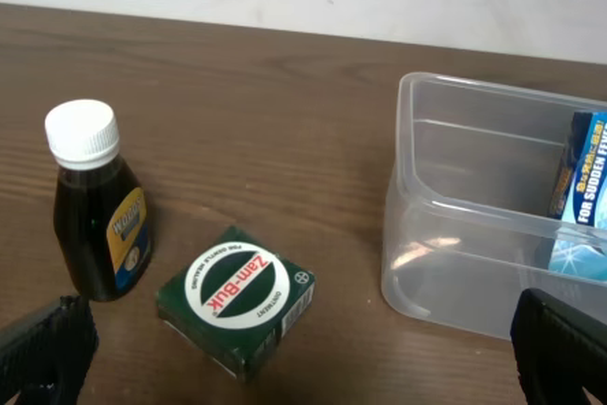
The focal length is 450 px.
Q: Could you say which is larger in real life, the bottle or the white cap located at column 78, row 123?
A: The bottle.
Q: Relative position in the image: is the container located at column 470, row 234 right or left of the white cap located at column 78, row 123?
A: Right.
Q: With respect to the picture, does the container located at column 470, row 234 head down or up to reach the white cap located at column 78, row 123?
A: Up.
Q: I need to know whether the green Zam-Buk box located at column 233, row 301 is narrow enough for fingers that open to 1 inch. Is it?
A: No.
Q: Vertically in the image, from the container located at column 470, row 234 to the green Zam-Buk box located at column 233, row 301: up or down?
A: Down.
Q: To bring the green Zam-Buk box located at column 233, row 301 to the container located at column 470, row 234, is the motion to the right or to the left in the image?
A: Right.
